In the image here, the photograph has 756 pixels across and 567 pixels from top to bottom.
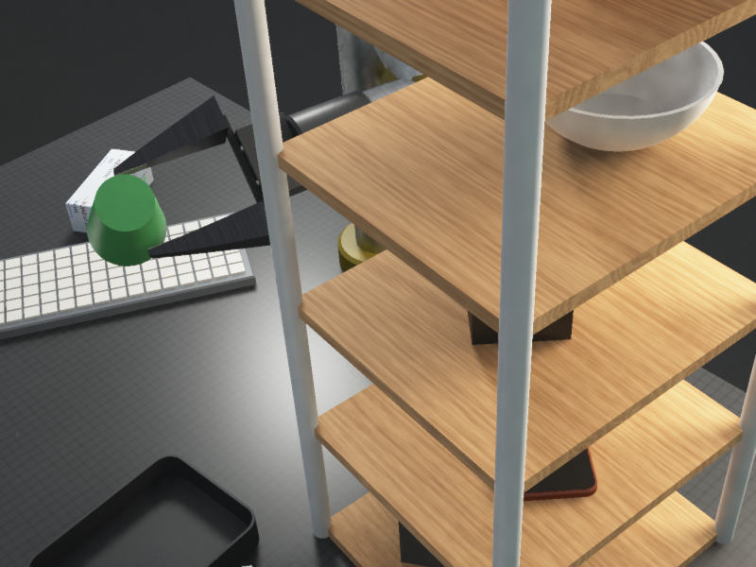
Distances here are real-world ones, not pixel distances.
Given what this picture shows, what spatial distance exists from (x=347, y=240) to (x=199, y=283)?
0.565ft

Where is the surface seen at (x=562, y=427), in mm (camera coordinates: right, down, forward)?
(116, 90, 673)

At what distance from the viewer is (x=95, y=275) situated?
1.22 meters

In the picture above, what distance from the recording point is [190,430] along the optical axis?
1.05 m

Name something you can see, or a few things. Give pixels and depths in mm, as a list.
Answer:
- keyboard (108, 287): 1206 mm

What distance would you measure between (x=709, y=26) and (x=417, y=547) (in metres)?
0.52

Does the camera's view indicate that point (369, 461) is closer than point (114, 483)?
Yes

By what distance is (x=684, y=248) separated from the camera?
80.1cm

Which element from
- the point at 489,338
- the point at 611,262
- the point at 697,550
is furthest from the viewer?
the point at 697,550

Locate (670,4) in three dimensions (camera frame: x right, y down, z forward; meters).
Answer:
(0.146, -0.139, 0.536)

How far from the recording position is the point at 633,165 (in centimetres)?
65.8

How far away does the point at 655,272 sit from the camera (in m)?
0.78

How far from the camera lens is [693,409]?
853 mm

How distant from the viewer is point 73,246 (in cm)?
126.7

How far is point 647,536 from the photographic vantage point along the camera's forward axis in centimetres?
92.0

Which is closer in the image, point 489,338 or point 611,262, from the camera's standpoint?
point 611,262

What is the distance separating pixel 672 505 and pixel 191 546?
0.42 meters

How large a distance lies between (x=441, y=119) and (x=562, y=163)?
0.09 metres
